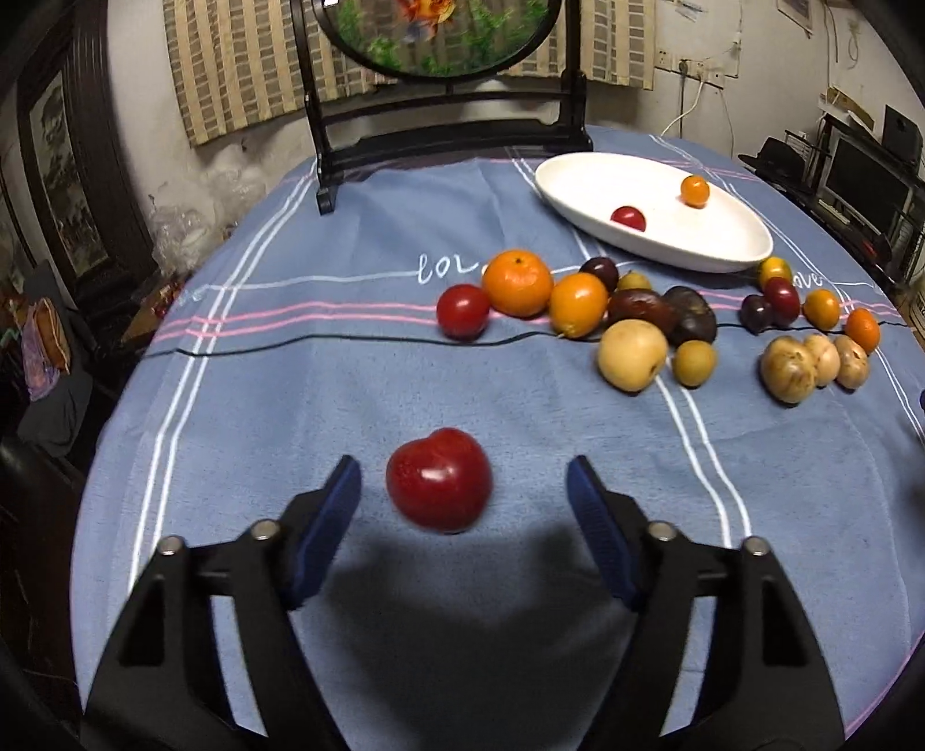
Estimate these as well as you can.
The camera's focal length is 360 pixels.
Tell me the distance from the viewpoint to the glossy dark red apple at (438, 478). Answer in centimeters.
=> approx. 12.0 cm
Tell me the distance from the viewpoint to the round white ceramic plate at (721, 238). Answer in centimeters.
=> approx. 27.7 cm
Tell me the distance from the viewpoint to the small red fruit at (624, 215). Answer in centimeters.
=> approx. 25.2 cm
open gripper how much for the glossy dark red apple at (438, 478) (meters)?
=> approx. 0.039 m
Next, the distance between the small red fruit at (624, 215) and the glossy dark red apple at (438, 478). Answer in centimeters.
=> approx. 25.4 cm
